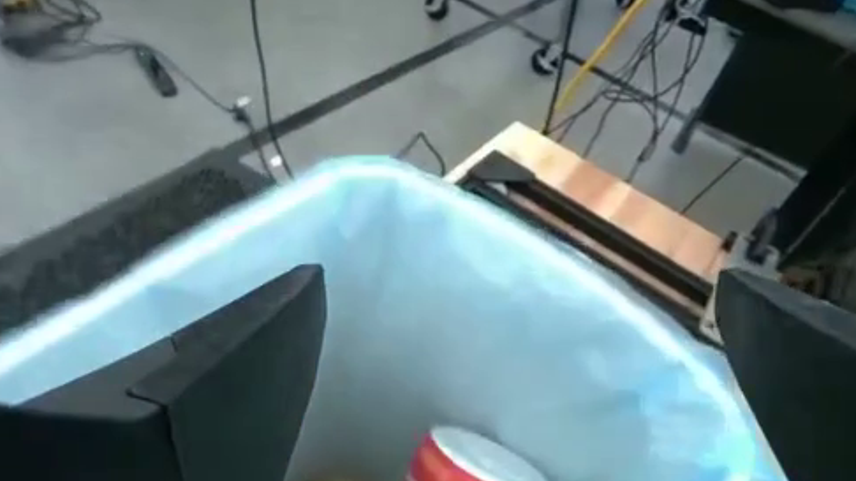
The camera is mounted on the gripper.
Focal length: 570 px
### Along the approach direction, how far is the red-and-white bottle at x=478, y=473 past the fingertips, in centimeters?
8.9 cm

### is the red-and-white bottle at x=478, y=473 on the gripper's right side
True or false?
False

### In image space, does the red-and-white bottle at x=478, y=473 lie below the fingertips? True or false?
True

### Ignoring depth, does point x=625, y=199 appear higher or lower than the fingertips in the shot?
Higher

